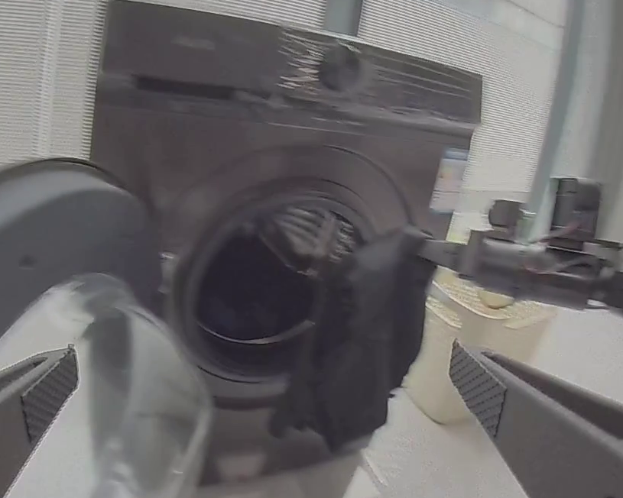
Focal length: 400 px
**Question:** How far away does the surface at <255, 79> sit from the point where this was shot in millimetres?
**Answer:** 424 mm

**Question:** So how far is the surface at <255, 79> from the surface at <362, 488> in millimetres?
**Answer:** 836 mm

**Question:** The surface at <180, 75> is how far from the camera in millimetres?
**Answer:** 384 mm

**Question:** The surface at <435, 110>: less than 1100 mm from camera?
**Answer:** yes

**Question:** whats closer to the camera the surface at <200, 256> or the surface at <435, 425>
**Answer:** the surface at <200, 256>

**Question:** If I'm looking through this camera, how far away is the surface at <440, 28> in millimetres?
**Answer:** 1369 mm

